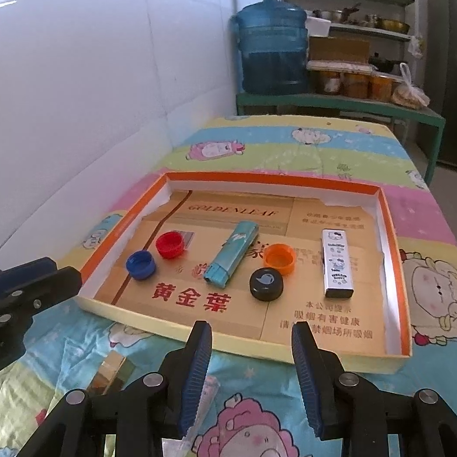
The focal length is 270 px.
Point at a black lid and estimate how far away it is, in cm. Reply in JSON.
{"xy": [264, 282], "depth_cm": 23.2}
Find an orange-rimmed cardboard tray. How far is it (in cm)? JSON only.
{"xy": [365, 329], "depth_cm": 20.5}
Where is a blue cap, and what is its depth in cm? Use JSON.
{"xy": [141, 266], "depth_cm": 26.0}
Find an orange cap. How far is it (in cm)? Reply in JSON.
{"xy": [279, 256], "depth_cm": 25.8}
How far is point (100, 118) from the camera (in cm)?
32.5
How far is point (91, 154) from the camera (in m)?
0.33
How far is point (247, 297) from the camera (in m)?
0.24
